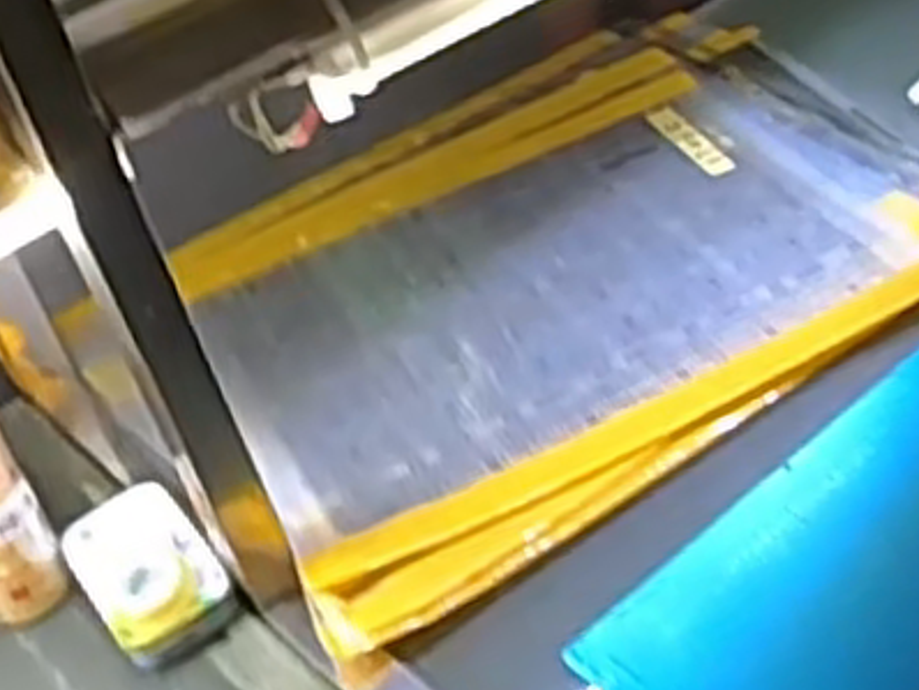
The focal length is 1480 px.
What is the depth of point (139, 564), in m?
0.821
